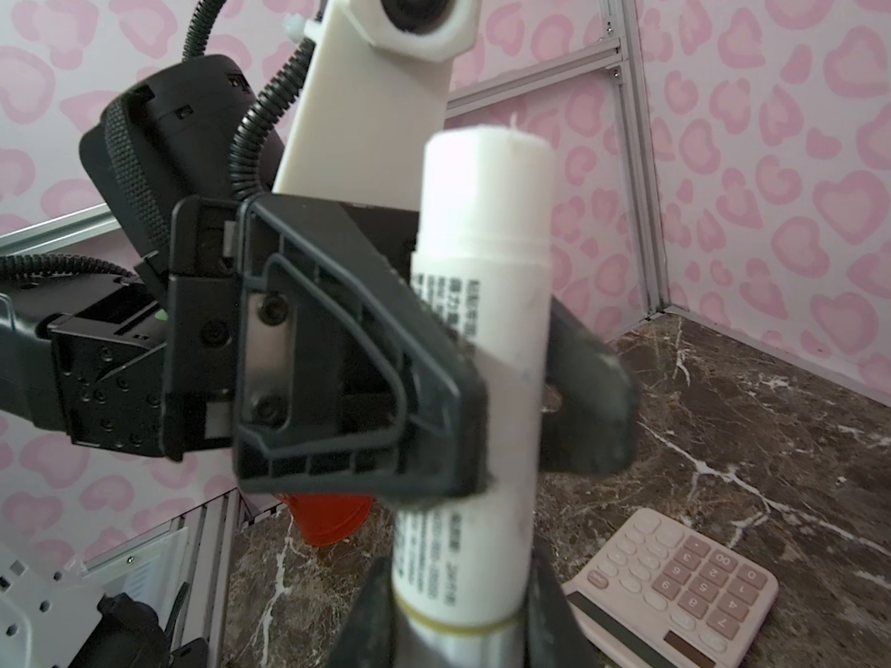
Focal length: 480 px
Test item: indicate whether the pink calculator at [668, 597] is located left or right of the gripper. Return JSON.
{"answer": "right"}
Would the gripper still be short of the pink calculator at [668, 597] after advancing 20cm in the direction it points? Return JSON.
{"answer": false}
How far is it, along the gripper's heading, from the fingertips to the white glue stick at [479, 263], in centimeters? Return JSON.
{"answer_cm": 0.7}
